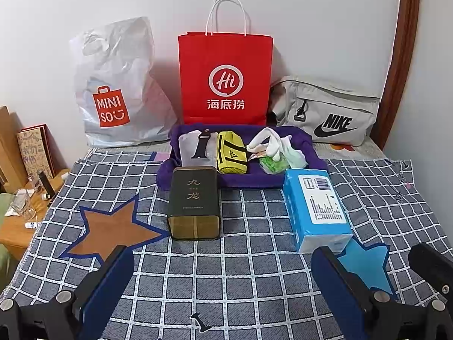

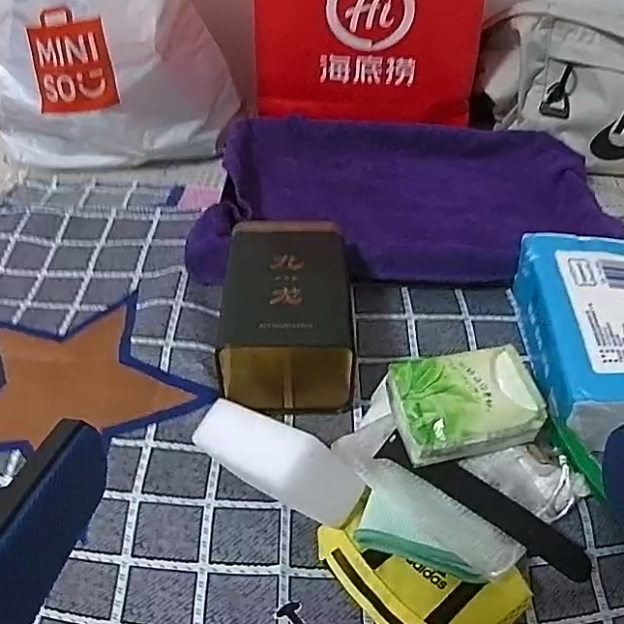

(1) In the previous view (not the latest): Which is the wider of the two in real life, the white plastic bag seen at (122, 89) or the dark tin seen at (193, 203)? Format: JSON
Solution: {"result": "white plastic bag"}
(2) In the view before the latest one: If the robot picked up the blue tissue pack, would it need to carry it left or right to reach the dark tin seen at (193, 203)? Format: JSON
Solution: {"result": "left"}
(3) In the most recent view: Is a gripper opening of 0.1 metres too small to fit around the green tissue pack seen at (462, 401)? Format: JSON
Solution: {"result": false}
